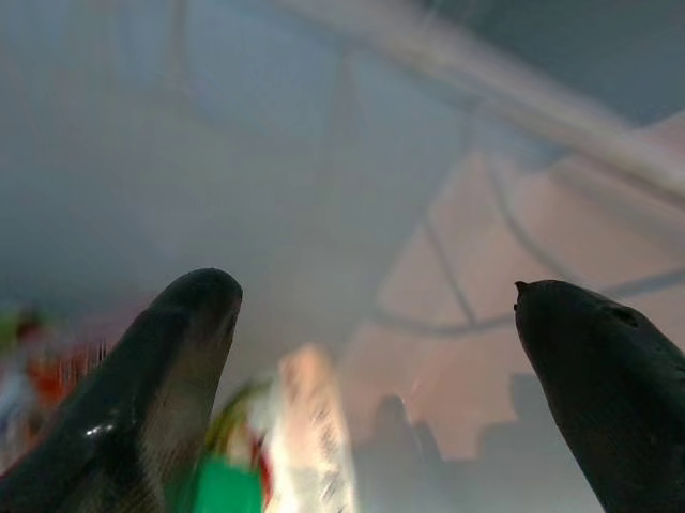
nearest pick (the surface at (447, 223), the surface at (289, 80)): The surface at (289, 80).
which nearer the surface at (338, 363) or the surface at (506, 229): The surface at (506, 229).
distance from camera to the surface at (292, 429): 202mm.
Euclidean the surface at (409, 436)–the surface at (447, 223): 114mm.
